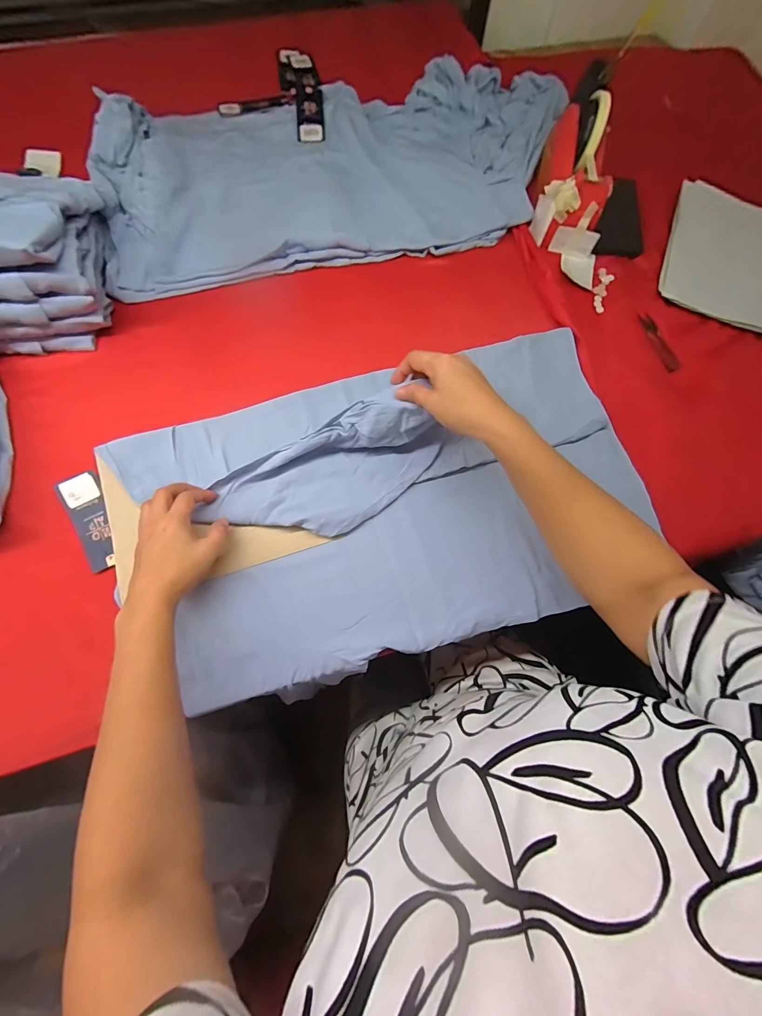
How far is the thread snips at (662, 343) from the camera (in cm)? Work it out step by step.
Edge pixels: (642, 315), (676, 371)
Real span ~ 9.6 cm
Span in pixels = sqrt((676 - 642)**2 + (371 - 315)**2) = 66 px
Focal length ~ 370 px
Depth = focal length * real span / span in pixels = 370 * 9.6 / 66 = 53.8 cm
